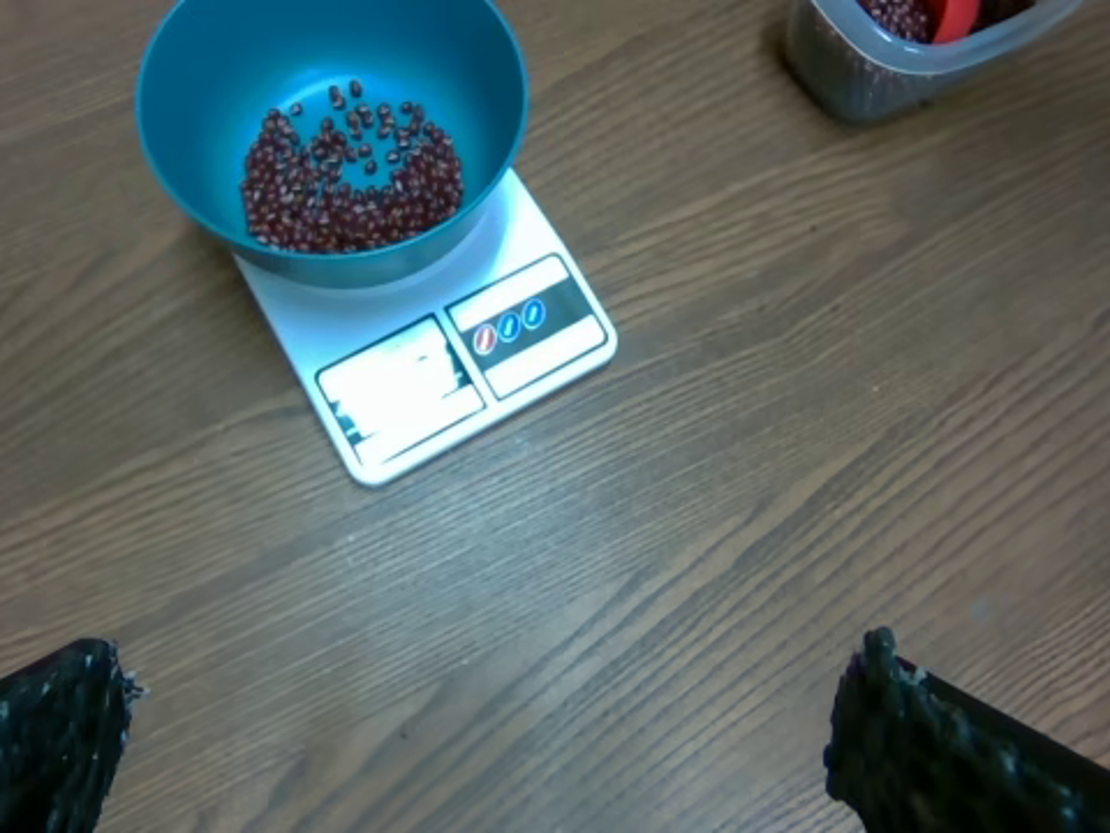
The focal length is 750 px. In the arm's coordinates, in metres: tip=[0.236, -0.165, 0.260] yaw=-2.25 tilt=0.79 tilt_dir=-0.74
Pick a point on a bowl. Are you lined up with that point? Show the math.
Bowl: at (246, 56)
Going straight down, the gripper lands at: (456, 677)
Gap right in the image ~ -0.111 m
Gap up in the image ~ 0.287 m
Image right, in the arm's axes = (cos(yaw), sin(yaw)) = (cos(-2.25), sin(-2.25)) = (-0.628, -0.778)
Image up, in the arm's axes = (-sin(yaw), cos(yaw)) = (0.778, -0.628)
Move = gap right * image right + gap up * image up = -0.111 * (-0.628, -0.778) + 0.287 * (0.778, -0.628) = (0.293, -0.094) m
Goal = tip + move = (0.236, -0.165) + (0.293, -0.094) = (0.529, -0.259) m
Distance to move = sqrt(0.293**2 + (-0.094)**2) = 0.308 m
Lined up (within 0.02 m)? 0.308 >= 0.02, so no
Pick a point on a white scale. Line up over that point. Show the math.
White scale: at (426, 355)
Going straight down, the gripper lands at: (456, 677)
Gap right in the image ~ -0.018 m
Gap up in the image ~ 0.151 m
Image right, in the arm's axes = (cos(yaw), sin(yaw)) = (cos(-2.25), sin(-2.25)) = (-0.628, -0.778)
Image up, in the arm's axes = (-sin(yaw), cos(yaw)) = (0.778, -0.628)
Move = gap right * image right + gap up * image up = -0.018 * (-0.628, -0.778) + 0.151 * (0.778, -0.628) = (0.129, -0.081) m
Goal = tip + move = (0.236, -0.165) + (0.129, -0.081) = (0.365, -0.246) m
Distance to move = sqrt(0.129**2 + (-0.081)**2) = 0.152 m
Lined up before moving (within 0.02 m)? 0.152 >= 0.02, so no
